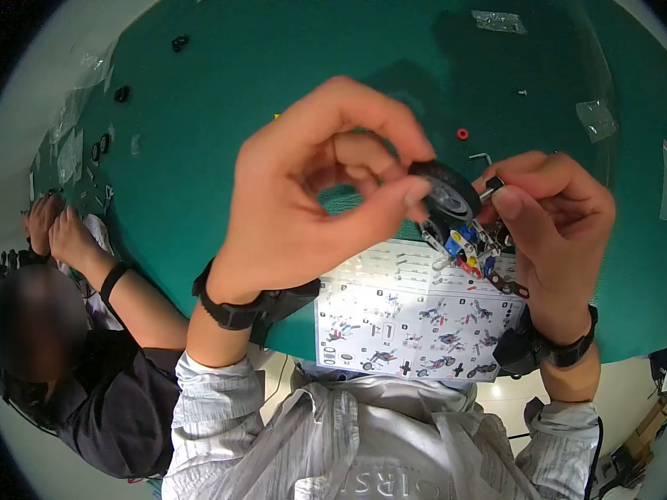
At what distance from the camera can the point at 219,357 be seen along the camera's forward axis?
0.832 ft

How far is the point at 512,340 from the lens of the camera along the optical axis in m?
0.171

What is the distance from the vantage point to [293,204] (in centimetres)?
11.1

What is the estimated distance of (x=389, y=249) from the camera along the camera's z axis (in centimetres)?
23.6

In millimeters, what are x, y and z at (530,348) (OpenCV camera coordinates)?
(169, 84, 162)

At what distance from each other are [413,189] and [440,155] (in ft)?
0.387

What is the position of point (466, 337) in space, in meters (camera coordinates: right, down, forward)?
(0.143, 0.094, 0.240)

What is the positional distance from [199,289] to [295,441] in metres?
0.237

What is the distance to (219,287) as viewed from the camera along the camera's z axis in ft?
0.544

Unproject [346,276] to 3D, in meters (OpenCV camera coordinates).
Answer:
(0.013, 0.026, 0.256)

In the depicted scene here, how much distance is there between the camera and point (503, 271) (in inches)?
5.97

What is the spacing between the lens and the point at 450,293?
231 mm

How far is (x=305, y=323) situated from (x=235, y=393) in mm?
126

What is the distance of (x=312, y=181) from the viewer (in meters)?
0.145

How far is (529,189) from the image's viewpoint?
0.302 ft
